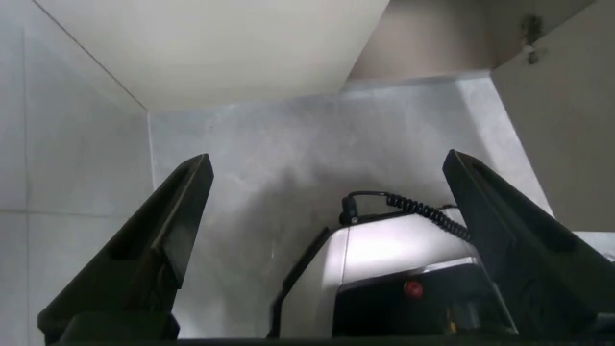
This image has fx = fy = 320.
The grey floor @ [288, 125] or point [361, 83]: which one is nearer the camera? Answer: Point [361, 83]
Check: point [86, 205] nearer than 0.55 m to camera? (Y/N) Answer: Y
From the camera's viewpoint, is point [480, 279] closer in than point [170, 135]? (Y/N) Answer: Y
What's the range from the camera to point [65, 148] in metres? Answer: 0.389 m
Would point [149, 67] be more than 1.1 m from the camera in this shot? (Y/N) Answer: N
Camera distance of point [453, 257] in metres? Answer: 0.518 m
